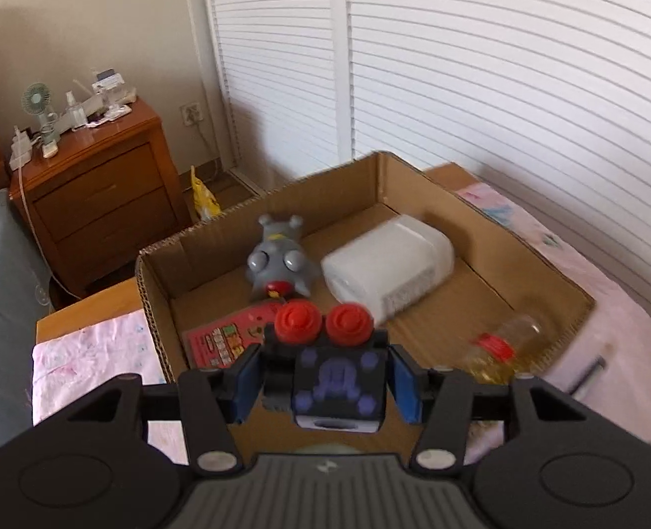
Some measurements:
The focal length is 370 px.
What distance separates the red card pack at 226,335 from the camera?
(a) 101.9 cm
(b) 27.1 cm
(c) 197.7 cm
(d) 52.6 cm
(b)
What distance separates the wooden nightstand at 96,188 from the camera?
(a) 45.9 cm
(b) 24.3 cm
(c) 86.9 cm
(c)
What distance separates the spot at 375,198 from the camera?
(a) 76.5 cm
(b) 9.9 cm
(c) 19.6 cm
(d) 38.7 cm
(d)
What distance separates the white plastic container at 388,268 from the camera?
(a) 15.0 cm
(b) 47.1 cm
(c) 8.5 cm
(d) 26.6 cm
(d)
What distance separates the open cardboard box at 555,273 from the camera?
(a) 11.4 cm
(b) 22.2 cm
(b)
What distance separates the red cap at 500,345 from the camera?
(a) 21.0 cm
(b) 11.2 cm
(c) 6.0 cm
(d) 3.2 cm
(a)
